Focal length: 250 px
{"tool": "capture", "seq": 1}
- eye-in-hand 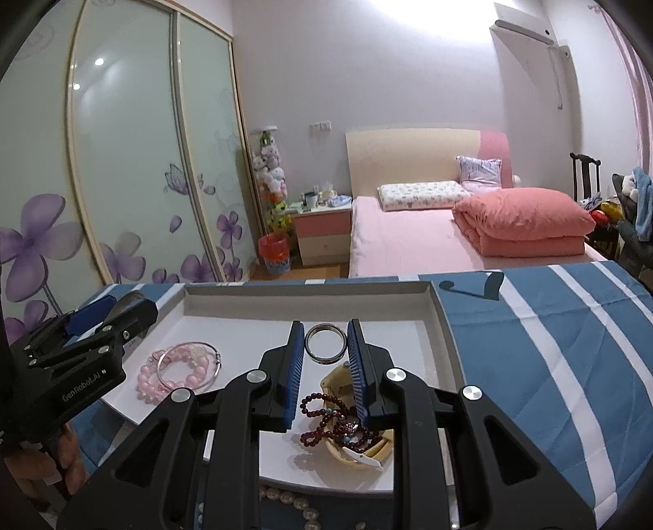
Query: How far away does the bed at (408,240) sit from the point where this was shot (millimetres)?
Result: 1194mm
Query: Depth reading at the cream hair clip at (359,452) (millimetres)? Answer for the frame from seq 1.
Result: 118mm
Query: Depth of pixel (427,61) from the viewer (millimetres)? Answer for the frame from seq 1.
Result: 1483mm
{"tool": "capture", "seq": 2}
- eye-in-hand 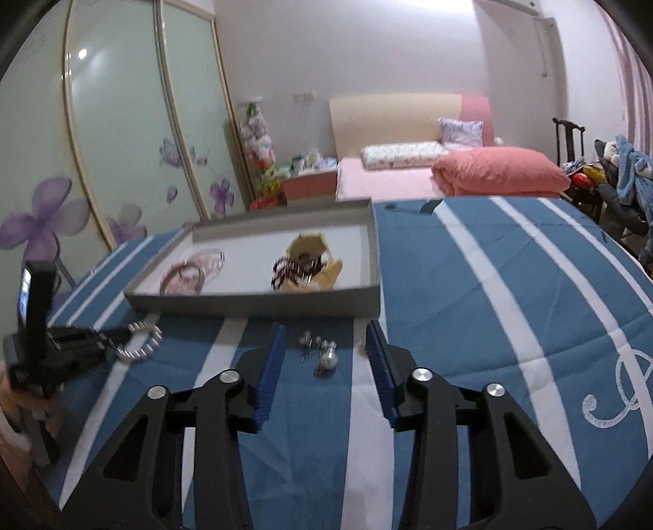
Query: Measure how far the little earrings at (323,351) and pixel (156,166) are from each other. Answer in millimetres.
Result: 1479mm
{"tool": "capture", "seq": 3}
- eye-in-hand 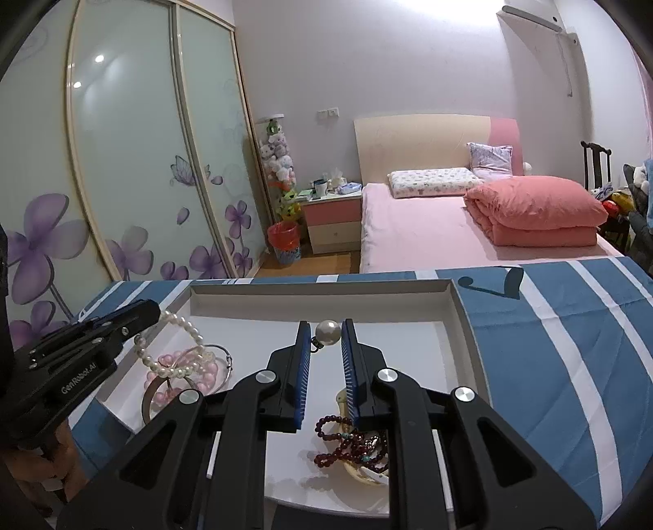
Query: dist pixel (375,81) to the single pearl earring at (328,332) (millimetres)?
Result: 2146mm
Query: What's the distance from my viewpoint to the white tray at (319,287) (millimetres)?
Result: 271mm
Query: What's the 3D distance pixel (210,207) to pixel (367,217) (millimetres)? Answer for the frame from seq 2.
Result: 1604mm
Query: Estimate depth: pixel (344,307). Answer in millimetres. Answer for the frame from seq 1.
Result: 276mm
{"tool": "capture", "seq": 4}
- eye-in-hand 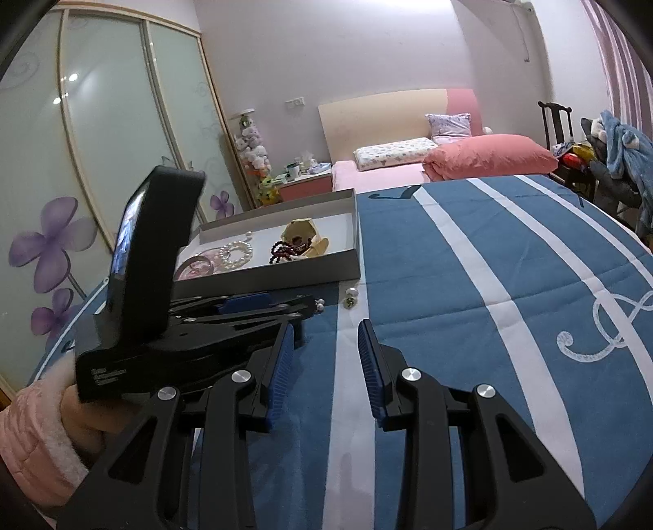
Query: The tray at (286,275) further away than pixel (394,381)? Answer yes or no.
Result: yes
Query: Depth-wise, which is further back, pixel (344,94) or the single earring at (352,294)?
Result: pixel (344,94)
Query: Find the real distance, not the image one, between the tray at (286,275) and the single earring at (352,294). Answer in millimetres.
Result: 75mm
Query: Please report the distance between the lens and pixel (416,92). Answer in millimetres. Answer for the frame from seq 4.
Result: 1710mm
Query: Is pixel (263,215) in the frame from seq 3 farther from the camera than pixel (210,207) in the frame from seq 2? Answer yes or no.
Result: yes
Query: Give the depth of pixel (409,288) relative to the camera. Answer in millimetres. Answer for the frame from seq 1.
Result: 263mm
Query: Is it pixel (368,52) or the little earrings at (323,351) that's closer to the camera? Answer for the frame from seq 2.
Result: the little earrings at (323,351)
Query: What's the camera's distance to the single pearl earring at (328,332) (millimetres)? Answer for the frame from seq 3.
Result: 124mm
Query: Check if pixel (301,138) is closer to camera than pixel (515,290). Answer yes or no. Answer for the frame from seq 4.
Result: no
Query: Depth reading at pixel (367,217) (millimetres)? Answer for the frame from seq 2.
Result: 361mm
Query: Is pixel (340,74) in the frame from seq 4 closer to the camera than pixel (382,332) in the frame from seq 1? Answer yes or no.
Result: no
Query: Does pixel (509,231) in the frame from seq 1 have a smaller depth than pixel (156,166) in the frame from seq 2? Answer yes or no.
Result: yes
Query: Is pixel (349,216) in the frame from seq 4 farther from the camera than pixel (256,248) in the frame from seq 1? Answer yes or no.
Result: no
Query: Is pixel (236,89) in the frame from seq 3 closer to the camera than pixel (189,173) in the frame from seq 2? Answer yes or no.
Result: no
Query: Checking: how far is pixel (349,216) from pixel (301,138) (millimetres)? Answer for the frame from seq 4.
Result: 2011mm
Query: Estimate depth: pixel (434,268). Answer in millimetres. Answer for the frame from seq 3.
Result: 858mm
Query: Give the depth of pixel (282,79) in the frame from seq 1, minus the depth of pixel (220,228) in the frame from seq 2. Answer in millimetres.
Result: 1312mm
